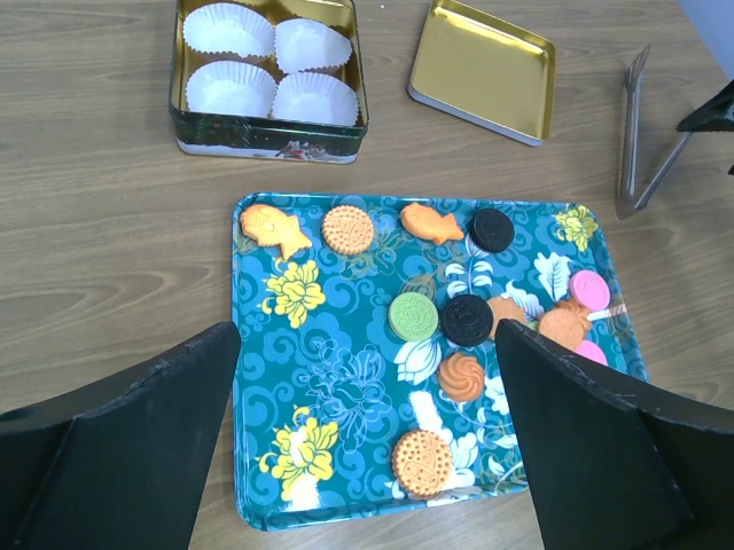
Operator: How should I move, left or right, to get my gripper in line with the black cookie at [467, 320]?
Robot: right
Operator: In the photo, does the glossy teal floral tray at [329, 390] appear to the left of the hand? True or false?
Robot: true
Operator: Approach-axis distance from fingertips to the glossy teal floral tray, please. In centimetres, please. Roughly is fine.
Robot: about 8 centimeters
Operator: Along the approach direction, how far must the gripper still advance to reach the black cookie at [467, 320]? In centimetres, please. Roughly is fine.
Robot: about 14 centimeters
